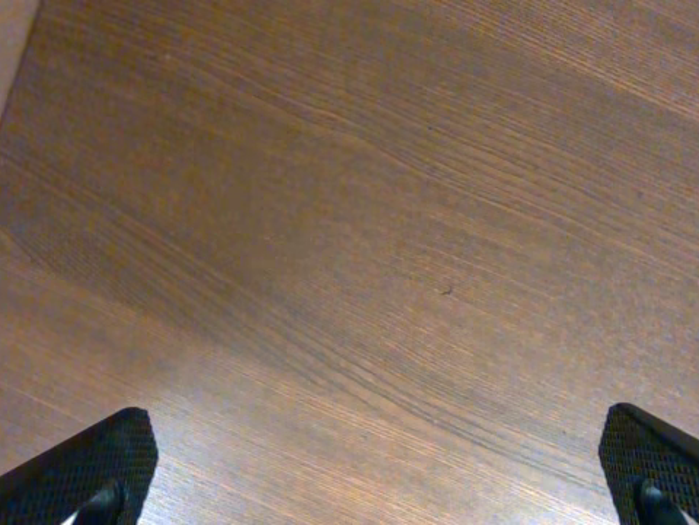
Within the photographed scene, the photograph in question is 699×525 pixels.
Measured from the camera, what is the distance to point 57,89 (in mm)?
366

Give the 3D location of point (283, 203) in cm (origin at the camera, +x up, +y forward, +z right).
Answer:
(4.3, 34.8, -4.7)

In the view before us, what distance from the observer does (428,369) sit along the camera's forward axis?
33.9 cm

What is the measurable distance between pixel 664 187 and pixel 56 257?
448 millimetres

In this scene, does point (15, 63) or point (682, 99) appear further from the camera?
point (15, 63)

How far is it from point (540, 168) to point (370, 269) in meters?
0.140

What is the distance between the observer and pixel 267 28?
345mm

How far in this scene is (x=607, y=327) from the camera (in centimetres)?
32.2

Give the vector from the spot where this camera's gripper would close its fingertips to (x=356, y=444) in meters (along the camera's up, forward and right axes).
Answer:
(-0.099, 0.252, 0.000)

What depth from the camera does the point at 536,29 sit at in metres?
0.321

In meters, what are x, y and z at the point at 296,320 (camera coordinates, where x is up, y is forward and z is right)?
(-0.042, 0.350, -0.038)

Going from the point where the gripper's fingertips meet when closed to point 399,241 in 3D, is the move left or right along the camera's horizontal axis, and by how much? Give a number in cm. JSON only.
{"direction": "right", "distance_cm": 3.1}

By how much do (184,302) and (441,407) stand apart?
0.205 m

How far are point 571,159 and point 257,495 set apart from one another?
336mm

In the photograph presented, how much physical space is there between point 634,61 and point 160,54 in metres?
0.339

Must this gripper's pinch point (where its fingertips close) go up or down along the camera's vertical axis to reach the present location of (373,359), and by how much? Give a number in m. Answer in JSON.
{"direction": "down", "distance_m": 0.036}

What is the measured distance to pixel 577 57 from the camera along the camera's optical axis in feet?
1.045

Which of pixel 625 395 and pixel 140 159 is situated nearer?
pixel 625 395

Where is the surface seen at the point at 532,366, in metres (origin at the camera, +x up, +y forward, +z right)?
(-0.075, 0.330, 0.131)

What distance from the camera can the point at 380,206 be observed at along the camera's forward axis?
339 millimetres

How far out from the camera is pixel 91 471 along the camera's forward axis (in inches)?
3.09

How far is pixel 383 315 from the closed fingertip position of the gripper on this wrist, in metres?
0.247

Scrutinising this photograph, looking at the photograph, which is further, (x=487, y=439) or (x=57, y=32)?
(x=57, y=32)

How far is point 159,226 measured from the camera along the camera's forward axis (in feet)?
1.181

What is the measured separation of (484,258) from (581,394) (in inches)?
4.71
